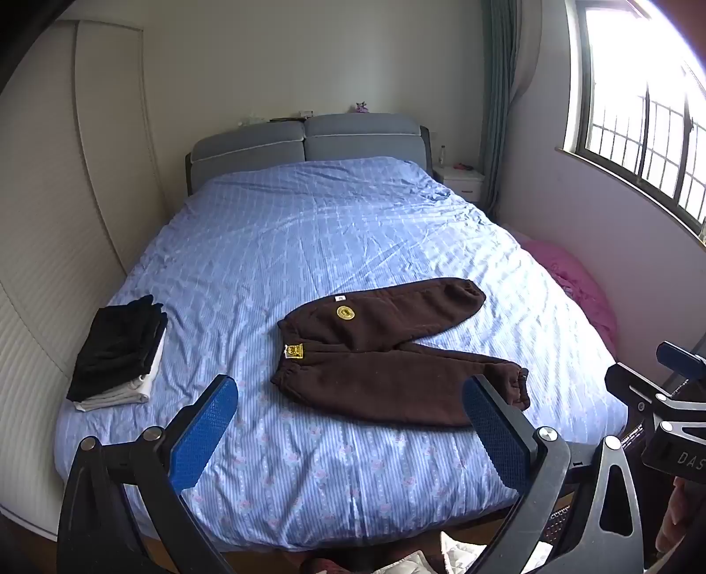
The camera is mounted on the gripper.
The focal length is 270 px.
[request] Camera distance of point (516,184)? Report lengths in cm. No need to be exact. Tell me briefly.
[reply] Relative to the camera, point (516,184) sits at a depth of 173 cm.
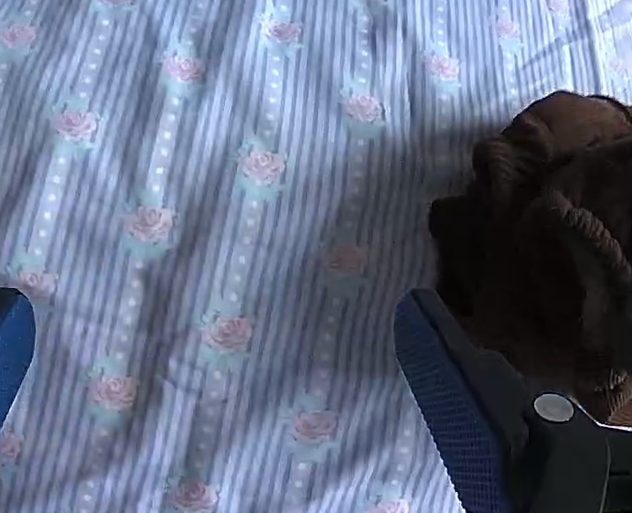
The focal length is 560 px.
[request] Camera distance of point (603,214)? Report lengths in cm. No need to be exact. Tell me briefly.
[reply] Relative to the camera, point (603,214) sits at a depth of 23 cm.
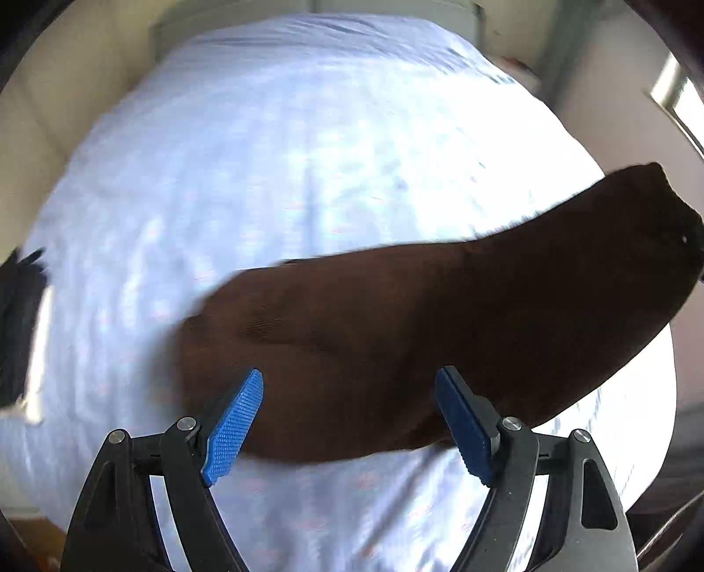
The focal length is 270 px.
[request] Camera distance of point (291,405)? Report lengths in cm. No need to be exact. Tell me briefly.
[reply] Relative to the camera, point (291,405) sits at a depth of 20 cm.
